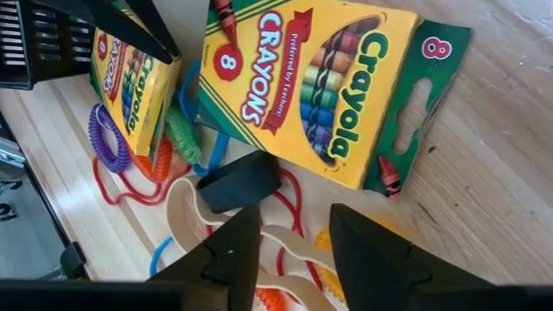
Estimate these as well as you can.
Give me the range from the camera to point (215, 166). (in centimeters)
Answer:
19.3cm.
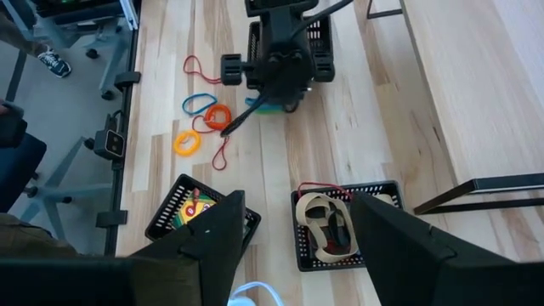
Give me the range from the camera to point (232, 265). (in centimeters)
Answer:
8.7cm.
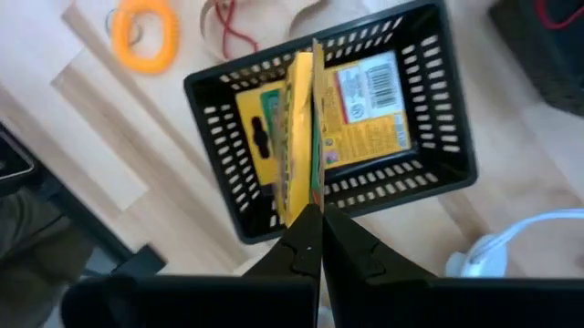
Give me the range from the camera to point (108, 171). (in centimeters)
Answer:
24.3cm.
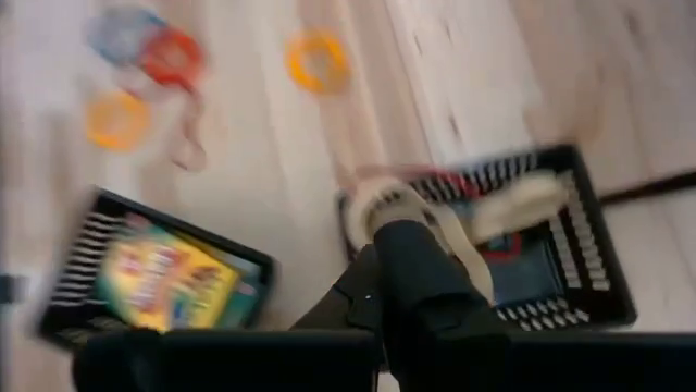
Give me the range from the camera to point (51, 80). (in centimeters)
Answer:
34.4cm.
